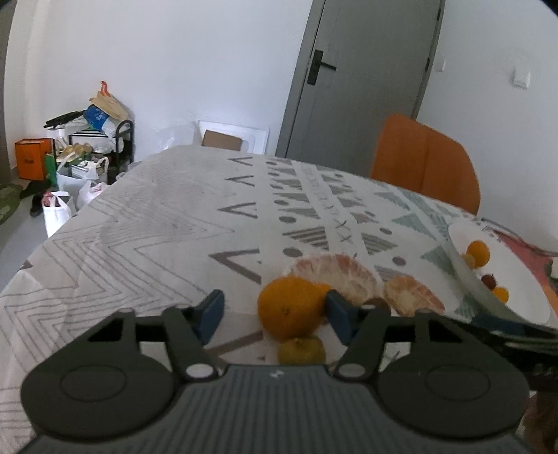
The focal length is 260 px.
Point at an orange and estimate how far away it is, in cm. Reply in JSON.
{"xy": [289, 303], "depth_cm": 14.3}
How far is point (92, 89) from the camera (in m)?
1.286
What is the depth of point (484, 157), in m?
0.918
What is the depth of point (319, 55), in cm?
129.4
